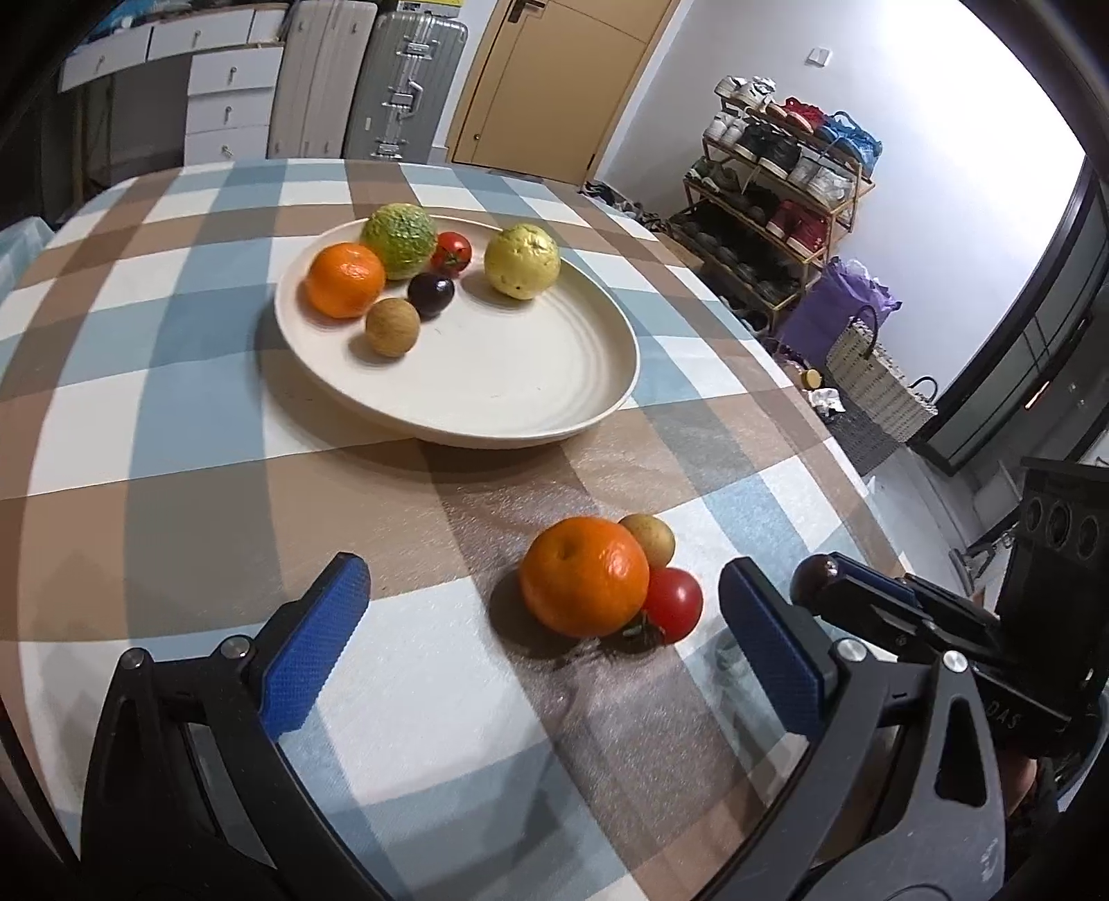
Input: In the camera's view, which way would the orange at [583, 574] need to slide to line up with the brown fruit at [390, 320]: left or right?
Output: left
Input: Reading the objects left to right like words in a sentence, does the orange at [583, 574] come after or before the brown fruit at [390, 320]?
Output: after
